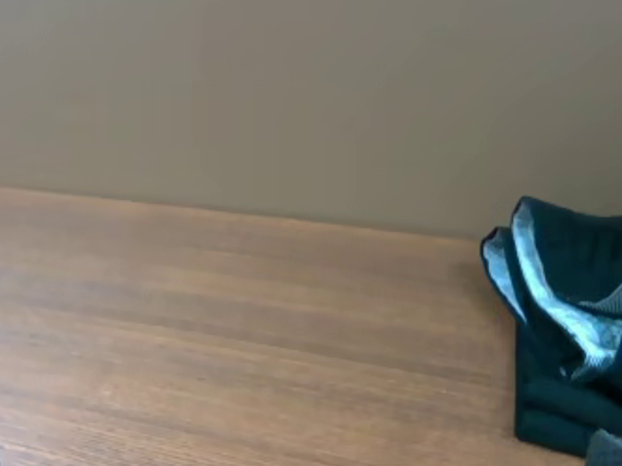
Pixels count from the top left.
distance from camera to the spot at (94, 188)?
approximately 70.8cm
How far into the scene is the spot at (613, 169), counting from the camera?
approximately 55.2cm
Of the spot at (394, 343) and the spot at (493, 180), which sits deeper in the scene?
the spot at (493, 180)
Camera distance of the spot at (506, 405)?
approximately 38.8cm
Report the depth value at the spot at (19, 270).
approximately 54.5cm
